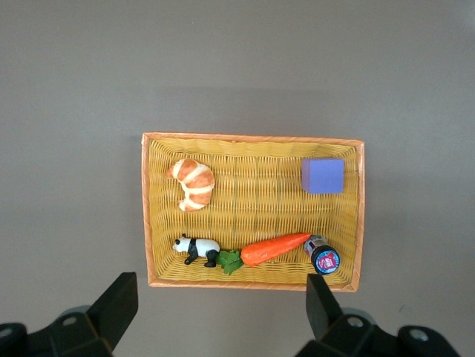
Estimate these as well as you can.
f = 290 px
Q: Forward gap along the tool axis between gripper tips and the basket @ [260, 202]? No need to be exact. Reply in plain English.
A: It's 411 mm.
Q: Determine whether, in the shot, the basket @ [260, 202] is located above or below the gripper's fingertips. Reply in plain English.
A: The basket @ [260, 202] appears above the gripper's fingertips in the shot.
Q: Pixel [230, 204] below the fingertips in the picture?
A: No.
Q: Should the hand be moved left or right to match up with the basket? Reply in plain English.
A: It's right for the basket.
